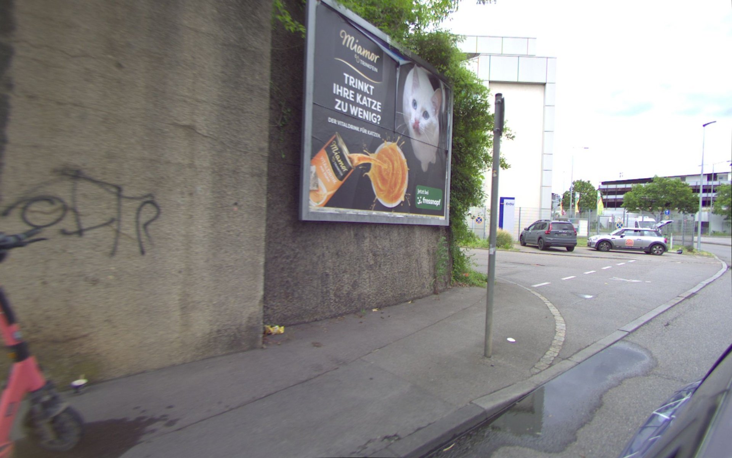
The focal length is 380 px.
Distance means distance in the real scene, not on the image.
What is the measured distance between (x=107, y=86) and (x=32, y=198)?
0.97 m

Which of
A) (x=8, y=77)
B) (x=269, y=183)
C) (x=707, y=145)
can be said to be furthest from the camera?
(x=707, y=145)

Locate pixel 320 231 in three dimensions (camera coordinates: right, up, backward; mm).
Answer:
(-548, -88, -5121)

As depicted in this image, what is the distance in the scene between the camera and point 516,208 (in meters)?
28.7

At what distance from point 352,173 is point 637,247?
22.3m

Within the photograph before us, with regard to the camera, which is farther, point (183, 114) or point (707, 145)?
point (707, 145)

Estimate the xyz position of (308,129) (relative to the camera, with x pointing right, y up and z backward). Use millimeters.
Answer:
(-663, 1140, -4741)

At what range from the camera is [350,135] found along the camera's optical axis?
5.34 m

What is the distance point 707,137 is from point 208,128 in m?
32.0

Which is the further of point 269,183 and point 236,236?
point 269,183

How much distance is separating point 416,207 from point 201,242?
4.02 metres

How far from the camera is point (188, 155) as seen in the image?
11.0ft

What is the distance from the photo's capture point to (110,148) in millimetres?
2967

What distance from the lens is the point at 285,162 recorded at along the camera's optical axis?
4.82 meters

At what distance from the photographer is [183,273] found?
3.35 metres

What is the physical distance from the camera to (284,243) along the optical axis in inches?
186

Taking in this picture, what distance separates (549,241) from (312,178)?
18.6 m

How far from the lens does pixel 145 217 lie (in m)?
3.13

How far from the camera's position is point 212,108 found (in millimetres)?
3505

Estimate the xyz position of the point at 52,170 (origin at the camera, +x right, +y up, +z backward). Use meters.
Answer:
(-2.20, 0.37, -2.70)

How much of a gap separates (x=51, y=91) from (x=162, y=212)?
1.09 meters

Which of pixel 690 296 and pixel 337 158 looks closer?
pixel 337 158

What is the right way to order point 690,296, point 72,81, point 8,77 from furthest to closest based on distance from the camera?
point 690,296 → point 72,81 → point 8,77
